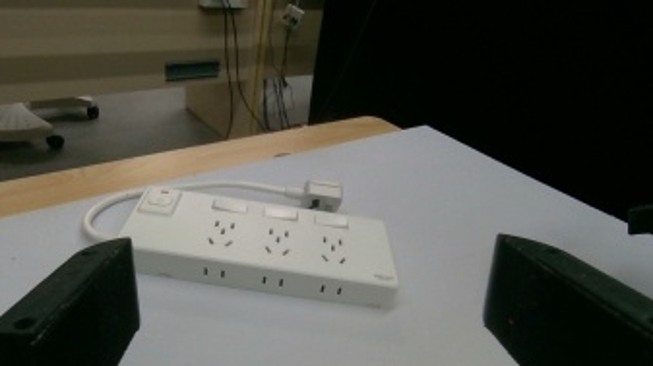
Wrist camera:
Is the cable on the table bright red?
No, the cable is white.
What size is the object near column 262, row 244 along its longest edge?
about 8.3 in
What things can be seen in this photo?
A white power strip with its cable and plug on a pale tabletop, two dark gripper fingers, wooden furniture, hanging cords, and a wheeled base on the floor behind.
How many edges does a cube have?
A cube has twelve edges.
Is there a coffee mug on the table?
No, there's no mug.
